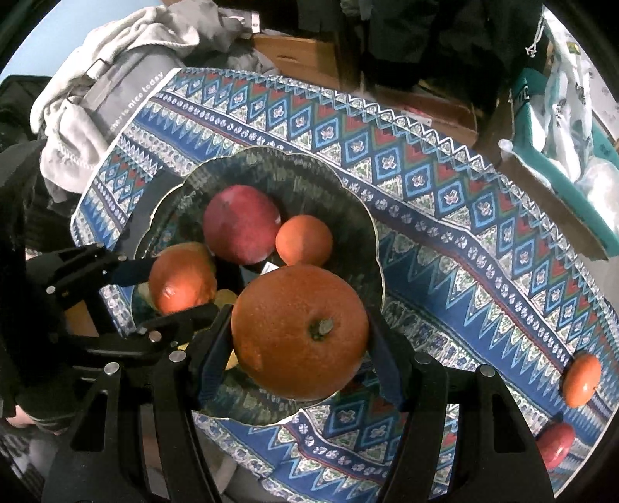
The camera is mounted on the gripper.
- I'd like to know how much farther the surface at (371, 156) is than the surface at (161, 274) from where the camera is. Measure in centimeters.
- Roughly 8cm.
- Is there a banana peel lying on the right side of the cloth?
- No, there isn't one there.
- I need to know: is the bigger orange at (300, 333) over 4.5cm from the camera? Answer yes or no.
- Yes.
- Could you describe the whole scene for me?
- A table is covered with a blue cloth decorated with diamonds and zigzags, and a dark bowl on it holds several round fruits. Two more reddish-orange items lie near the cloth's right edge. Around the table are a grey and cream garment, some cardboard boxes and a teal bin with plastic bags.
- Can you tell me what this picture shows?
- A black gripper is over a dark, wavy-edged bowl of fruit on a blue patterned cloth, with a large orange fruit between its jaws.
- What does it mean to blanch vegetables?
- Boil them briefly, then chill them in ice water.
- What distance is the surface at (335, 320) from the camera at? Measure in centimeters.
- The depth is 9cm.
